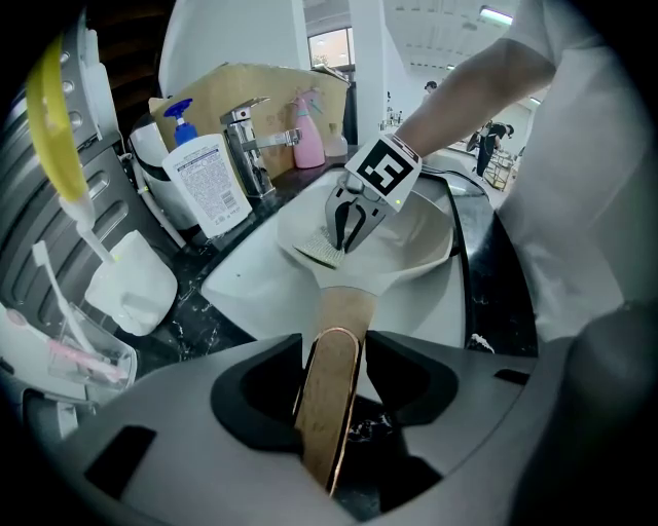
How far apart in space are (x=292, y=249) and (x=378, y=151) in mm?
165

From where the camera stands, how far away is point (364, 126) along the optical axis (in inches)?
46.58

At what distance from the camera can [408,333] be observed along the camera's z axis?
12.3 centimetres

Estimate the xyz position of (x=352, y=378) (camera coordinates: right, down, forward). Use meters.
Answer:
(0.013, 0.072, 0.081)

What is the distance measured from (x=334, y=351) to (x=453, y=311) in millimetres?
124

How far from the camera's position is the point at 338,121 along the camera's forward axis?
0.396 metres

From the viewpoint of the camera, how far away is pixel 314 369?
0.312 feet

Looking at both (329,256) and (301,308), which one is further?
(329,256)

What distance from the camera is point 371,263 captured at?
0.923ft

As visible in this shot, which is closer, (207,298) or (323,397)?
(323,397)

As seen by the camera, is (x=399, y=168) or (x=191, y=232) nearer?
(x=399, y=168)

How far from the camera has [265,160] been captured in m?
0.327

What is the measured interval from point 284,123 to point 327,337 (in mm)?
461

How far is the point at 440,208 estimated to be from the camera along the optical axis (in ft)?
0.815

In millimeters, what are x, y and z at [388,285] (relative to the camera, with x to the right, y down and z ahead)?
(55, 24, 143)

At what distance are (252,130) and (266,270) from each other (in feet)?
0.820

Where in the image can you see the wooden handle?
(334, 412)

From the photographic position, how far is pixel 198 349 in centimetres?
11.1
